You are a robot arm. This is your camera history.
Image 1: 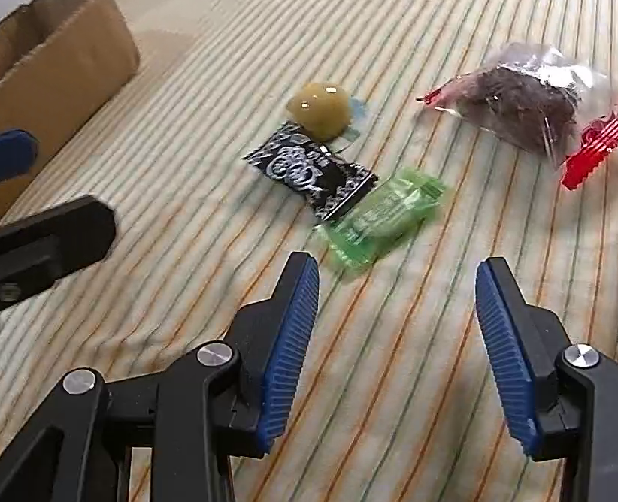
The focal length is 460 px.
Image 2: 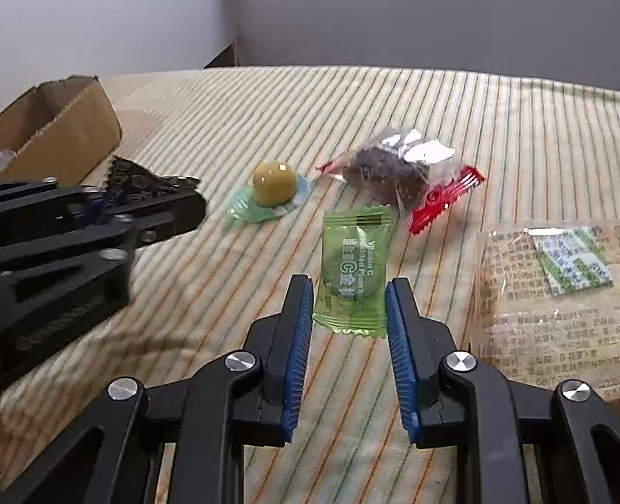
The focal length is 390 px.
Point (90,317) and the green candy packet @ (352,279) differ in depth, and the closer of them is point (90,317).
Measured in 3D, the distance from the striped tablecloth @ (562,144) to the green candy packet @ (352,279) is 7 inches.
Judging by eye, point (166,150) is 11 inches from the camera.
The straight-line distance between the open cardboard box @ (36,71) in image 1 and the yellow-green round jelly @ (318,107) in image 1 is 7 inches.
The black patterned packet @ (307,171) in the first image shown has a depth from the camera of 7 inches.
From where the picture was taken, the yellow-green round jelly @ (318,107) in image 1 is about 8 inches away.
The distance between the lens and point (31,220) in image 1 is 4 inches.
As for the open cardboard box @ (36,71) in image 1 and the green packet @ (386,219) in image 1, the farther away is the open cardboard box.
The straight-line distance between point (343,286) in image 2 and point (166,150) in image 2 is 9 inches.
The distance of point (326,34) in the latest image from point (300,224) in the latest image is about 26 inches.
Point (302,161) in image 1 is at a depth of 7 inches.
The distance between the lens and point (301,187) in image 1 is 7 inches.
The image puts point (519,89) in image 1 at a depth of 6 inches.
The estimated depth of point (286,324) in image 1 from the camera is 4 inches.
